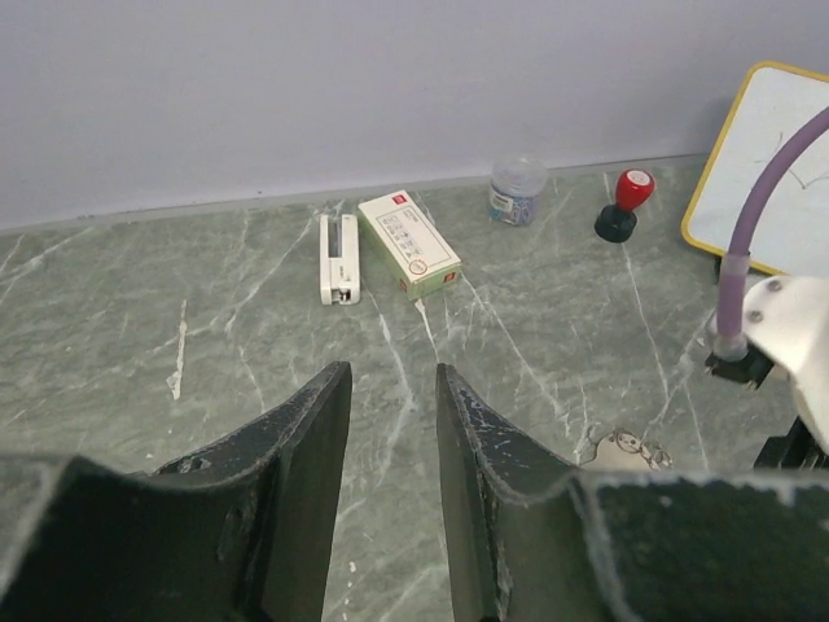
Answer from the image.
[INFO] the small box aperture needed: 5.8 cm
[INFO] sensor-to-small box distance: 47.9 cm
